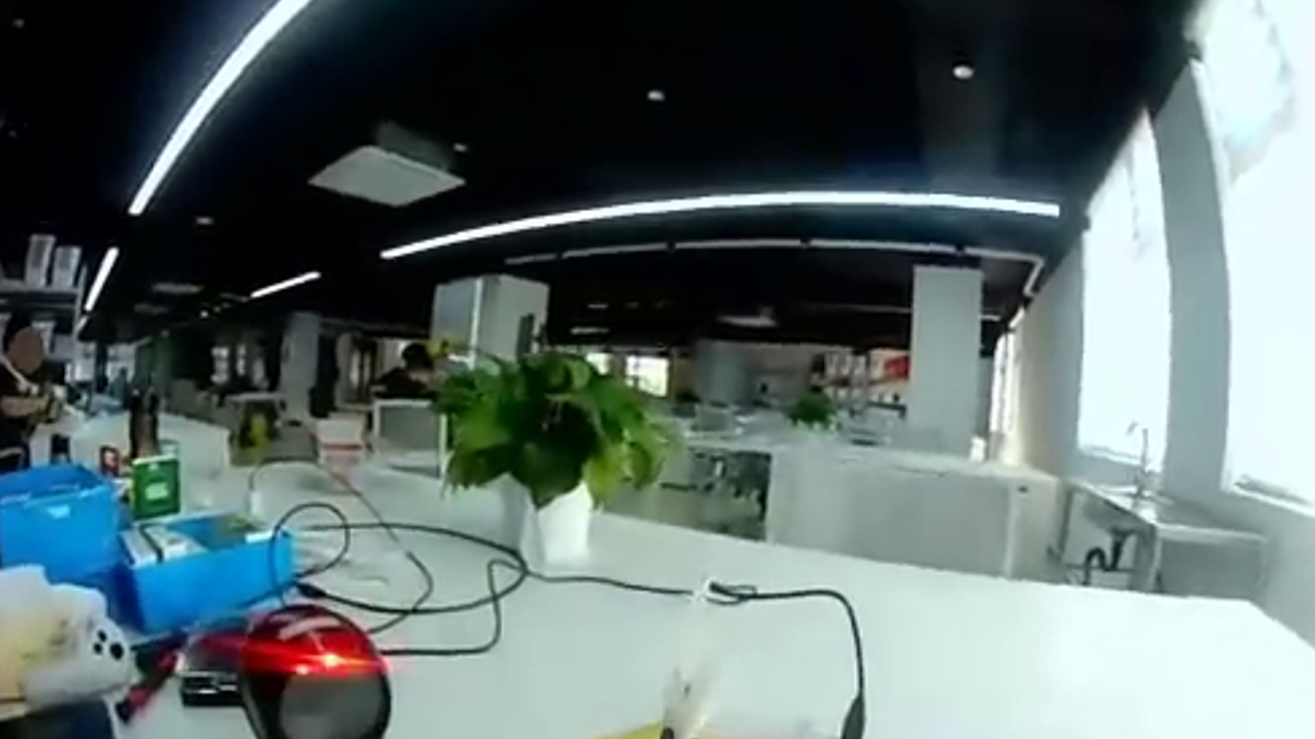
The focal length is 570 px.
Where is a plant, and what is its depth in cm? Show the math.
Location: (542, 419)
Opposite edges: (452, 432), (659, 423)
Span in pixels = sqrt((659 - 452)^2 + (432 - 423)^2) = 207 px
True span ≈ 29.2 cm
Distance from the camera = focal length * true span / span in pixels = 570 * 29.2 / 207 = 80.4 cm
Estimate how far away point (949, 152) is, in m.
2.898
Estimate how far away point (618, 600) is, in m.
0.692
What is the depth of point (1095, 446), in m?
2.955
